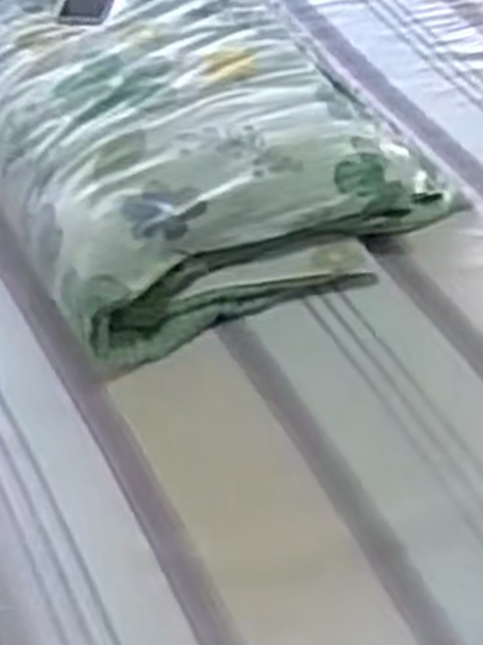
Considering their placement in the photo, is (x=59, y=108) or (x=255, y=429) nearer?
(x=255, y=429)

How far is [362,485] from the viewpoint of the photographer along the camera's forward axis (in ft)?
4.293

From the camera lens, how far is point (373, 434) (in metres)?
1.343

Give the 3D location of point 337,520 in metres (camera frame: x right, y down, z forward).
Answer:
(0.109, 0.223, 1.290)

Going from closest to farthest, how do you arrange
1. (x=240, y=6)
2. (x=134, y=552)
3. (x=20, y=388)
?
(x=134, y=552) < (x=20, y=388) < (x=240, y=6)

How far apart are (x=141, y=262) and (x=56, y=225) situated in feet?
0.461

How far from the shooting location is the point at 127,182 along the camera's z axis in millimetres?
1399

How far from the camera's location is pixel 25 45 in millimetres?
1579

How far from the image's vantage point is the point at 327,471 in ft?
4.344

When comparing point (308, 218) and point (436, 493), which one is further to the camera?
point (308, 218)

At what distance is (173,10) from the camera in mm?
1608

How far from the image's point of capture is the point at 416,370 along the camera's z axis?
4.530ft

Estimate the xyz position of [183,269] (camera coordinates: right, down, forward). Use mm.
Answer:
(-73, -66, 1409)

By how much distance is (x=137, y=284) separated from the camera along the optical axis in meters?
1.338

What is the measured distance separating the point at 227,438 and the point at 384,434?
0.610 feet

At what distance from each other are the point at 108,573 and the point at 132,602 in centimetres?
4.6

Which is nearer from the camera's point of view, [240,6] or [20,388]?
[20,388]

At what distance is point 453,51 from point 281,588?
36.73 inches

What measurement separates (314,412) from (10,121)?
23.19 inches

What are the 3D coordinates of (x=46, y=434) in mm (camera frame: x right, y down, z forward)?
(-236, 134, 1374)

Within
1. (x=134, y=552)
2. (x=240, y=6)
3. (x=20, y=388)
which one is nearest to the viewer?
(x=134, y=552)

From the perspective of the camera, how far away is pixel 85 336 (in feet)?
4.544

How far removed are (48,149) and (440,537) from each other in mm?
690
